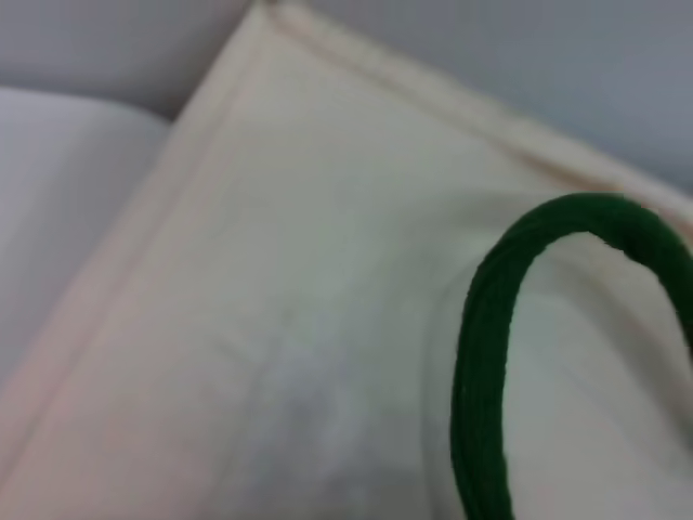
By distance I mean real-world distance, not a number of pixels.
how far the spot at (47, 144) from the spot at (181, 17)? 2.5 in
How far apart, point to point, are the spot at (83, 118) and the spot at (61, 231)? 1.9 in
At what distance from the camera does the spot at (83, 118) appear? 9.3 in
